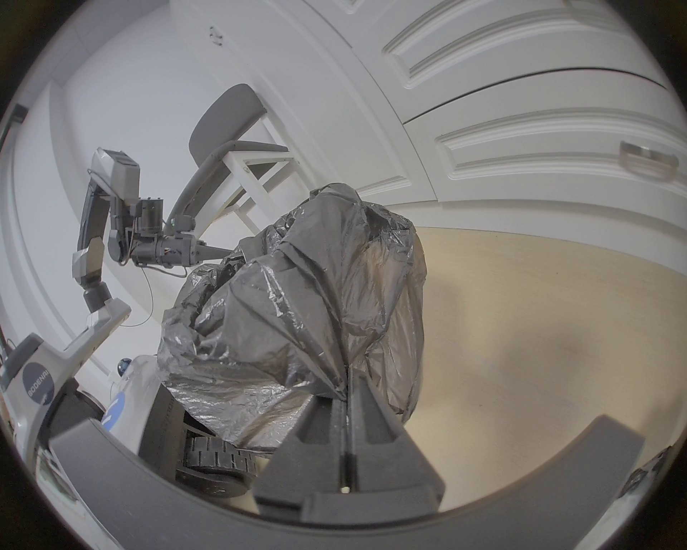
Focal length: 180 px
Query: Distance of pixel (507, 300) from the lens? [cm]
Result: about 21.1 centimeters
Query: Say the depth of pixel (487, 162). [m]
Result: about 0.223 meters
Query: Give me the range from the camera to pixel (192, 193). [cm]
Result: about 32.0 centimeters
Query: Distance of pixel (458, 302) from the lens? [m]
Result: about 0.268 meters
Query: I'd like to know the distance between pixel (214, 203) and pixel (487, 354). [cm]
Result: about 56.8 centimeters
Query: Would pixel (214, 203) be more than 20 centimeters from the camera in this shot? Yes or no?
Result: yes
